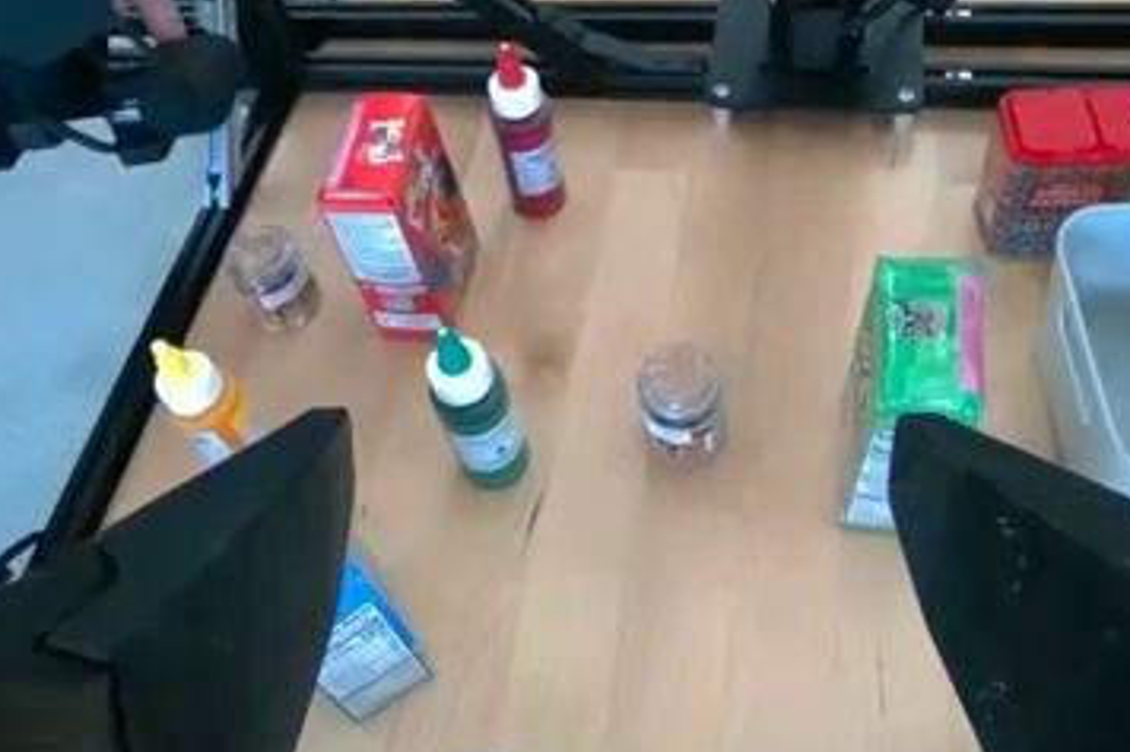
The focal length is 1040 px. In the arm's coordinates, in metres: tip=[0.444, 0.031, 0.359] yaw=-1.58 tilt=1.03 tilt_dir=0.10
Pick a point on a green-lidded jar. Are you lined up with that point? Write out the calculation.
Green-lidded jar: at (465, 382)
Going straight down, the gripper lands: below the image
Offset right in the image: about -0.091 m
Offset up in the image: about 0.192 m
Image right, in the arm's axes = (cos(yaw), sin(yaw)) = (cos(-1.58), sin(-1.58)) = (-0.009, -1.000)
Image up, in the arm's axes = (-sin(yaw), cos(yaw)) = (1.000, -0.009)
Move = offset right * image right + offset up * image up = -0.091 * (-0.009, -1.000) + 0.192 * (1.000, -0.009) = (0.193, 0.089) m
Target = tip + move = (0.444, 0.031) + (0.193, 0.089) = (0.637, 0.120) m
Length of the move = sqrt(0.193^2 + 0.089^2) = 0.213 m
Lined up (within 0.02 m)? 0.213 >= 0.02, so no
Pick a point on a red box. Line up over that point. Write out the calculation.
Red box: at (388, 198)
Going straight down, the gripper lands: below the image
Offset right in the image: about -0.124 m
Offset up in the image: about 0.277 m
Image right, in the arm's axes = (cos(yaw), sin(yaw)) = (cos(-1.58), sin(-1.58)) = (-0.009, -1.000)
Image up, in the arm's axes = (-sin(yaw), cos(yaw)) = (1.000, -0.009)
Move = offset right * image right + offset up * image up = -0.124 * (-0.009, -1.000) + 0.277 * (1.000, -0.009) = (0.278, 0.122) m
Target = tip + move = (0.444, 0.031) + (0.278, 0.122) = (0.722, 0.153) m
Length of the move = sqrt(0.278^2 + 0.122^2) = 0.304 m
Lined up before moving (within 0.02 m)? 0.304 >= 0.02, so no
